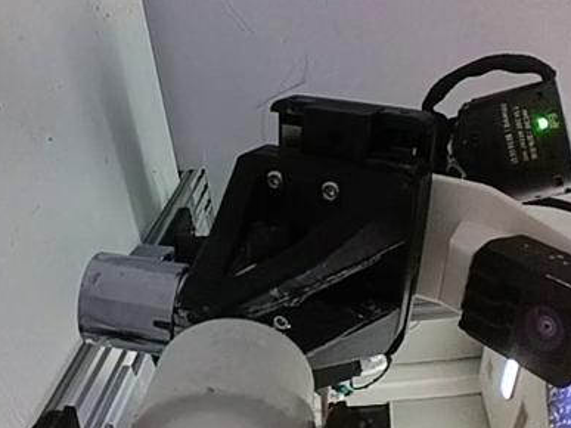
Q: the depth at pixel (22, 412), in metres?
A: 0.347
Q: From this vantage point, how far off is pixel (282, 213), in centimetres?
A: 17.9
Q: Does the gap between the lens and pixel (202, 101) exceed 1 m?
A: No.
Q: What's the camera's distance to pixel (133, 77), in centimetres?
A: 61.9
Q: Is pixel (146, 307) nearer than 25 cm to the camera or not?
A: Yes.
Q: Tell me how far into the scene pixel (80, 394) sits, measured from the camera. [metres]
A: 0.424
